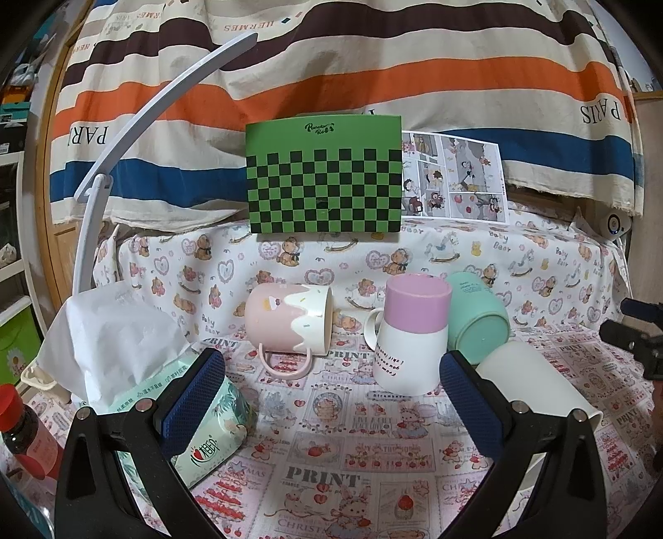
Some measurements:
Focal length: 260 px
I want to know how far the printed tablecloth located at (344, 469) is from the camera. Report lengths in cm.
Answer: 15.0 cm
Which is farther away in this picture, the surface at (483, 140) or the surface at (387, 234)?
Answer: the surface at (483, 140)
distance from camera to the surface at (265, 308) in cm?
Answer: 26.4 cm
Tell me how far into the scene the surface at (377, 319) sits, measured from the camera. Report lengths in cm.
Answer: 31.4 cm
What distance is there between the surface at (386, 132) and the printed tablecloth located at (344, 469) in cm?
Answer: 30.8 cm
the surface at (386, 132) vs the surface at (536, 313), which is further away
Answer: the surface at (536, 313)
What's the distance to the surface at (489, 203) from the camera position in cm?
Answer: 36.0 cm
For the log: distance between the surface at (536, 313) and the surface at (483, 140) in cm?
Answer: 31.6 cm
